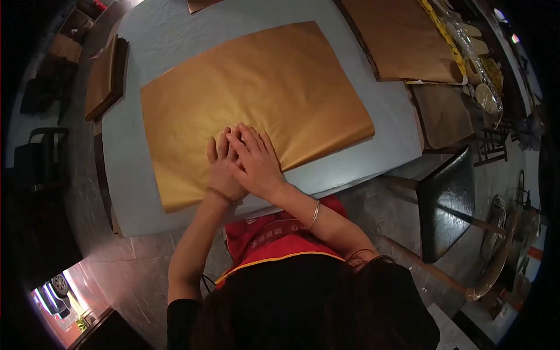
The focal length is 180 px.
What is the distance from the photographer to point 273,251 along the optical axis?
258mm

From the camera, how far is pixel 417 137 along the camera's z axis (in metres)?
0.37

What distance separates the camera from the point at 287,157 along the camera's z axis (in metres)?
0.36

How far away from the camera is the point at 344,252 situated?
0.941ft

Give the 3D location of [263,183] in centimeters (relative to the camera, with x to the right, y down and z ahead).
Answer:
(-2.8, 1.4, 31.1)

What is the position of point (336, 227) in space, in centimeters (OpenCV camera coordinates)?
(9.9, 9.1, 29.3)

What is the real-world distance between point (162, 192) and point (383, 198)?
3.274ft

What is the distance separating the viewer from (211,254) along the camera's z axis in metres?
0.92

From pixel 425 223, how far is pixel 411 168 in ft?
1.76

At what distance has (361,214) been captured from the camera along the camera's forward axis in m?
0.91

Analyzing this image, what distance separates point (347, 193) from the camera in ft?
3.01

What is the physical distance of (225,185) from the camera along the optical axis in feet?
1.10

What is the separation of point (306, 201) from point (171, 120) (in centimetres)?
34.9

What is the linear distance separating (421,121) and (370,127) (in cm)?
21.0

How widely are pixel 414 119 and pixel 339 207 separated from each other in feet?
1.07

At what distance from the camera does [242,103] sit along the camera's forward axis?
0.35 metres

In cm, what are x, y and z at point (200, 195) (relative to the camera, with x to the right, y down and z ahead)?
(-16.4, 4.0, 34.3)
